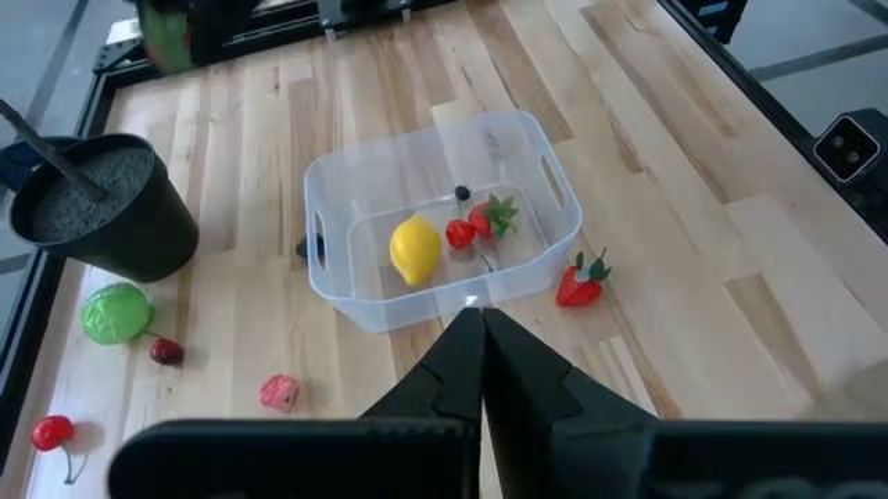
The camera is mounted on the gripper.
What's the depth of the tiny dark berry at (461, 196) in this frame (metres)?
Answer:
Approximately 0.414 metres
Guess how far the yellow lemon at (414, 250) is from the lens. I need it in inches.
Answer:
Approximately 14.1 inches
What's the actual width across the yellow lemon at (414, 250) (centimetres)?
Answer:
Approximately 4.5 centimetres
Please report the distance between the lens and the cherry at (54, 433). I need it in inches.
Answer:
Approximately 13.3 inches
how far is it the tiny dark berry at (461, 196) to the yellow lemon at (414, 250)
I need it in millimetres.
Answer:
Approximately 84 millimetres
